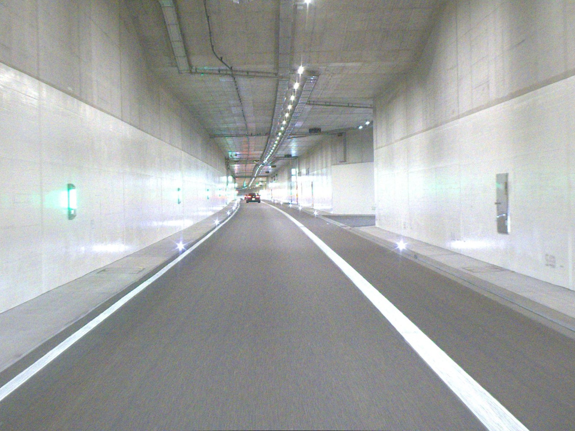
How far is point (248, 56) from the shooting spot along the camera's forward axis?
110 feet

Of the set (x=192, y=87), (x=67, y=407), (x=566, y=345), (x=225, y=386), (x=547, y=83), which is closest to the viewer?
(x=67, y=407)

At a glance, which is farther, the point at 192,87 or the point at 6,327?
the point at 192,87

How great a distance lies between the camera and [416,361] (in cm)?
1078

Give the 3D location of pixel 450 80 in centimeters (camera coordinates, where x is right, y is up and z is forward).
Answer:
(400, 331, 3025)

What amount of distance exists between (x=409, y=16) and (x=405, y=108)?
35.1ft

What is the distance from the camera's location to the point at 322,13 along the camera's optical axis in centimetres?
3004

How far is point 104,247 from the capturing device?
22.4 metres

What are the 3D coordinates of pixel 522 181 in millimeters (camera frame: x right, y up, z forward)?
(4175, 594, 21907)

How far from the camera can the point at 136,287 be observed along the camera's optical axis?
61.4 ft

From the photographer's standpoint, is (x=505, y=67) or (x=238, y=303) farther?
(x=505, y=67)

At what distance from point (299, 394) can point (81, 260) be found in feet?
36.7

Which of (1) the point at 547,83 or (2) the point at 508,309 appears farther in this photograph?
(1) the point at 547,83

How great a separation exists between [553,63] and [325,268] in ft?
20.4

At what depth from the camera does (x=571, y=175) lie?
18.1 meters

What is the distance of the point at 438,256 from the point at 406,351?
14782 mm

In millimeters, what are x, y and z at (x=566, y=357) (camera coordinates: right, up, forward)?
(2463, -1248, 10895)

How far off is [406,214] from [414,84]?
516 cm

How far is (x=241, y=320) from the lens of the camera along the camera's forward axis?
14.2 metres

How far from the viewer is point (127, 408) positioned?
857cm

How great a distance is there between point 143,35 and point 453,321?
1833 cm

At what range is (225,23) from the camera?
100 ft

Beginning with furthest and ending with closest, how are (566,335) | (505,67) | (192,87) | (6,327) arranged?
(192,87) → (505,67) → (6,327) → (566,335)
